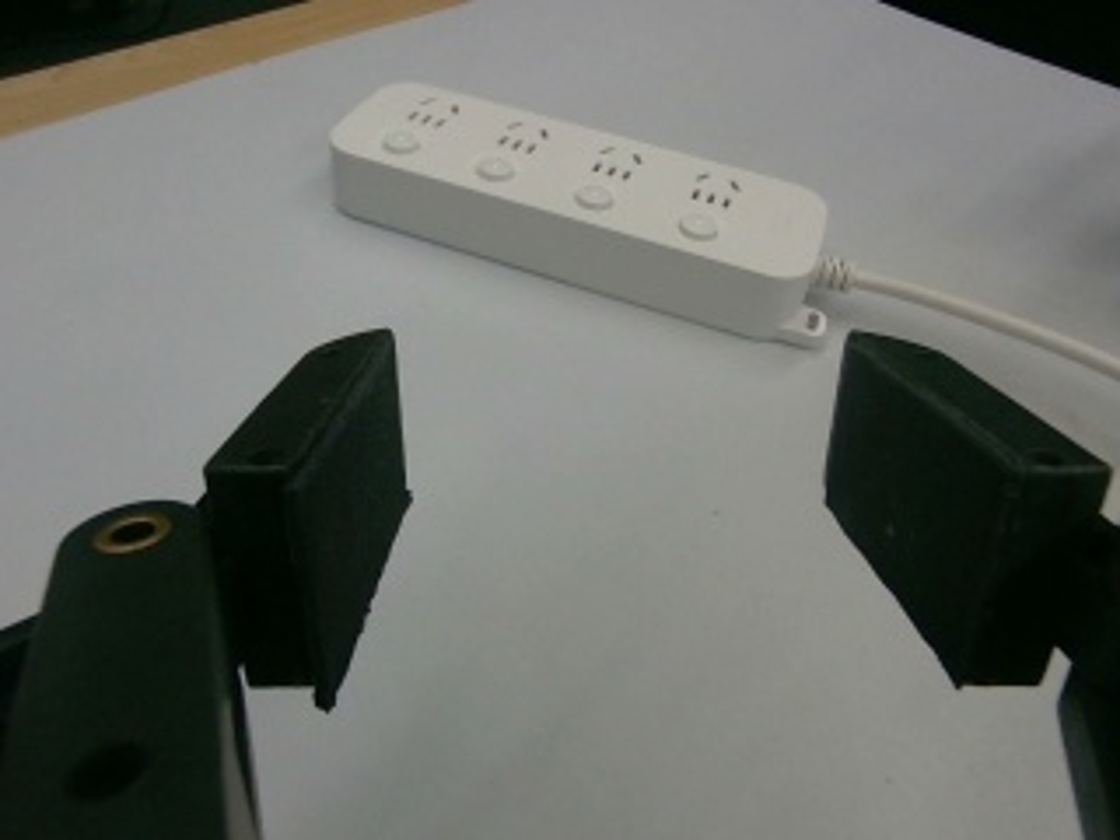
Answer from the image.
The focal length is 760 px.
(1) Can u tell how long the white power strip is
Report lengths in inches. Answer in JSON.
Solution: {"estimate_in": 7.9}
